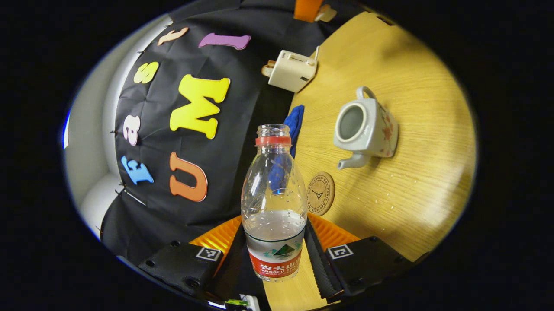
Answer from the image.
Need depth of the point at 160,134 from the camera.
576 mm
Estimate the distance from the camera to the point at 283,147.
103 mm
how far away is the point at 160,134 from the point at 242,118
524 mm
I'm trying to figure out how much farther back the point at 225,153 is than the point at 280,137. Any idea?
528 mm
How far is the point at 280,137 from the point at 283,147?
9 mm
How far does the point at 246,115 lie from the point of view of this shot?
591 mm
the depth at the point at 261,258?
95 mm
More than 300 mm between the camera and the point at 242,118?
yes
